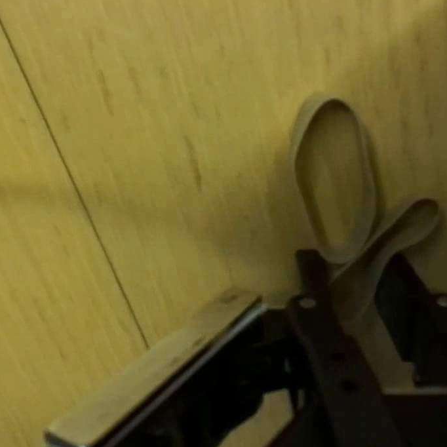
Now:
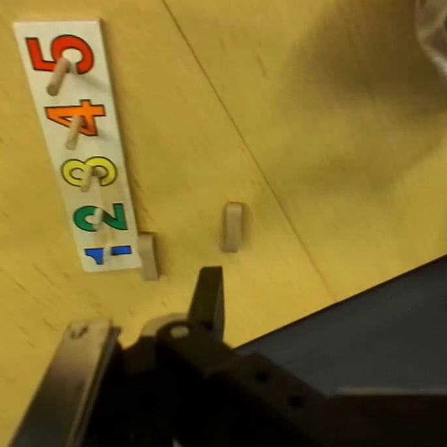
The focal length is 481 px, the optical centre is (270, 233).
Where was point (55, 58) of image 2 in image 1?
out of view
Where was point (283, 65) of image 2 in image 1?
[233, 161]
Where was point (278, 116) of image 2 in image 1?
[206, 269]
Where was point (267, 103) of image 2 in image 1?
[186, 237]
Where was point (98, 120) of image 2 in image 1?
out of view
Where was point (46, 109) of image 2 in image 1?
out of view
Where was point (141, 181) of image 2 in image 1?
out of view
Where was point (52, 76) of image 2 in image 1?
out of view
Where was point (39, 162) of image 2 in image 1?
out of view
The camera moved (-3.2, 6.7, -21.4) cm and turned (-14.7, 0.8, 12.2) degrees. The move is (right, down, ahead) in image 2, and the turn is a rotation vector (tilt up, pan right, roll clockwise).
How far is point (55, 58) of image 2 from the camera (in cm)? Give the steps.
Match in image 1: out of view, so can't triangulate
Depth by eye ≈ 31.9 cm
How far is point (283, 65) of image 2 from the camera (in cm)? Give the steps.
Match in image 1: (233, 161)
Lens distortion: small
With the camera's turn undone = (233, 161) rotated by (14.7, -0.8, -12.2) degrees = (194, 39)
Disparity in x = 194 − 283 = -89 px
Pixels from centre = 194 − 270 = -76 px
Depth = (focal length × move right − pixels from centre × move ahead) ÷ disparity = (481 × (-3.2) − (-76) × (-21.4)) ÷ (-89) = (-1539.2 − 1626.4) ÷ (-89) = -3165.6 ÷ (-89) = 35.6 cm
